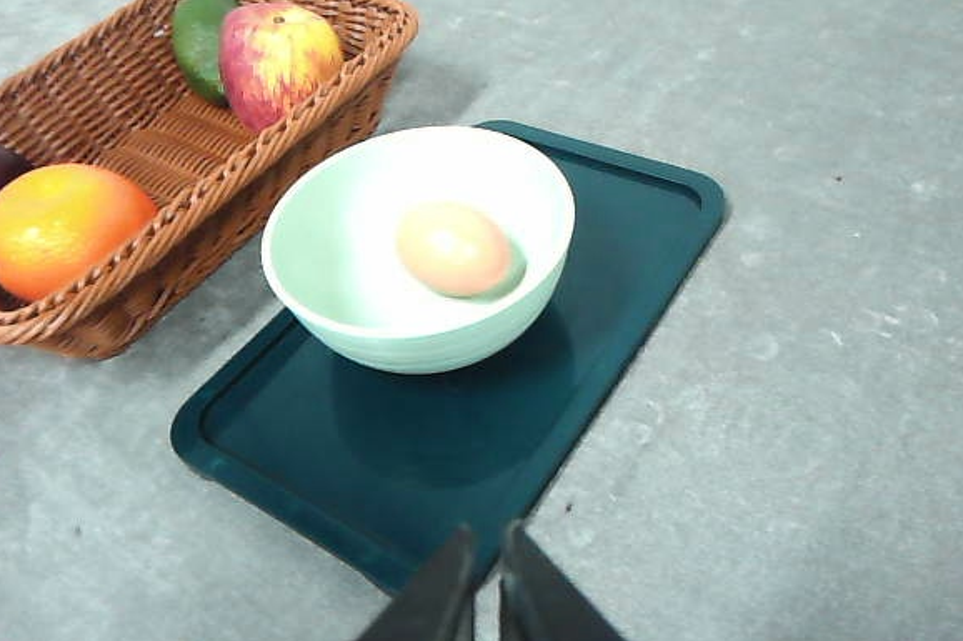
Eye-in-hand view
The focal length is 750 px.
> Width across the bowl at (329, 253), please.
My estimate is 12.7cm.
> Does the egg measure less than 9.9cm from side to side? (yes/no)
yes
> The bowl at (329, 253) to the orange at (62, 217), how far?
Somewhere around 11.9cm.
